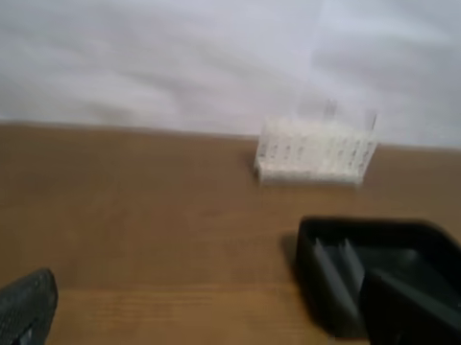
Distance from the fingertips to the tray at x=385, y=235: 35.6 cm.
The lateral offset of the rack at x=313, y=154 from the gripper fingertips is 15.6 cm right.
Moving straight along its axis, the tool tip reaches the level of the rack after 38.0 cm.
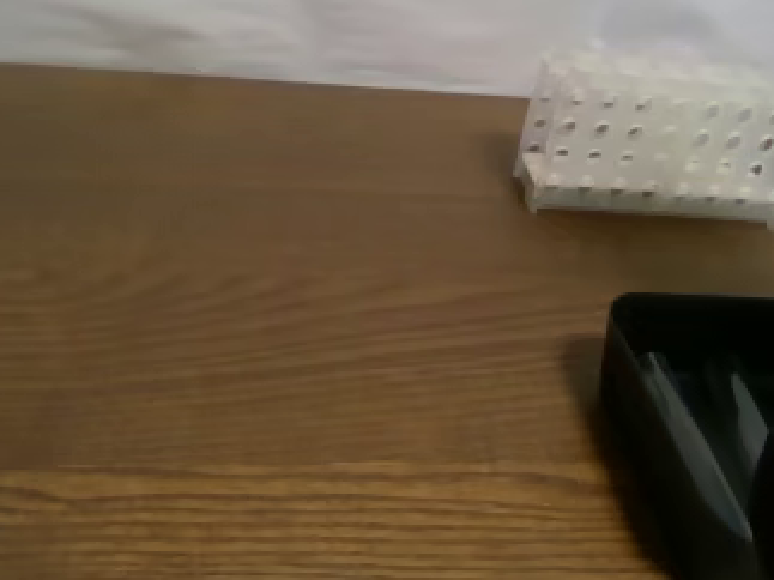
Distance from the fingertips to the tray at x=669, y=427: 23.8 cm.
